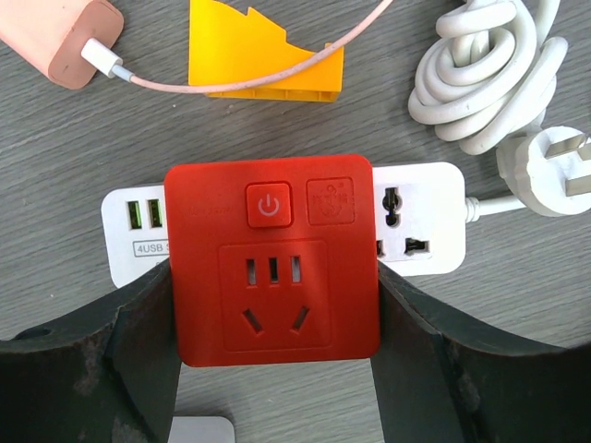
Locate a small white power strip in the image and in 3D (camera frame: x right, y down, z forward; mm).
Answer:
(421, 217), at (54, -2, 172)

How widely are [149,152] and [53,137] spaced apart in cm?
5.1

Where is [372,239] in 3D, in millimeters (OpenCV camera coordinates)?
(22, 5, 113)

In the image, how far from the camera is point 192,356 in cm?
11.6

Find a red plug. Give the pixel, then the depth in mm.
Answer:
(271, 258), 114 mm

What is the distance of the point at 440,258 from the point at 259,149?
0.327ft

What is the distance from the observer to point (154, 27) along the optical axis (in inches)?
7.53

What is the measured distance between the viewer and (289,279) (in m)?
0.113

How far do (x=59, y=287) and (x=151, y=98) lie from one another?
0.372ft

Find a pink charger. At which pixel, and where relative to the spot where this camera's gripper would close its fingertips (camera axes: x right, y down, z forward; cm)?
(54, 37), offset (-9.4, -9.4, 1.4)

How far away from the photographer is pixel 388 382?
0.111 m

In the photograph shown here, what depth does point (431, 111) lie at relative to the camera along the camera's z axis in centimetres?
16.7

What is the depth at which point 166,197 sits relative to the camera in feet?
0.369

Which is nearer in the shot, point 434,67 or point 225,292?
point 225,292

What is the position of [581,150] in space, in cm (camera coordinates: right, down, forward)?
(10.9, -2.7, 15.3)

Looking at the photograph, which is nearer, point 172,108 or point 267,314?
point 267,314

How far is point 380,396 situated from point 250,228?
64mm

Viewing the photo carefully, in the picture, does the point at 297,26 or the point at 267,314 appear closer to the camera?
the point at 267,314

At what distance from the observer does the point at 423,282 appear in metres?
0.207

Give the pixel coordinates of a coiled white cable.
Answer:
[484, 65]

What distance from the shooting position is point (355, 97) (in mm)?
194
